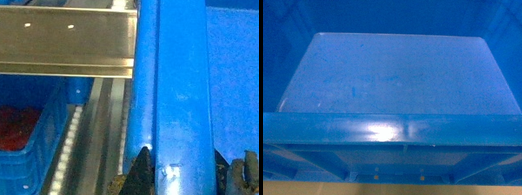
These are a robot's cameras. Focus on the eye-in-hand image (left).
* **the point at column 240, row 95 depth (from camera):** 10.7 inches
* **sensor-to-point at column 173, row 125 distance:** 3.6 inches
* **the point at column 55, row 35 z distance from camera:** 18.5 inches
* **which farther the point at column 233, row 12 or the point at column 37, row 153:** the point at column 37, row 153
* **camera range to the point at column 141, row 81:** 4.1 inches
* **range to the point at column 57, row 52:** 19.0 inches
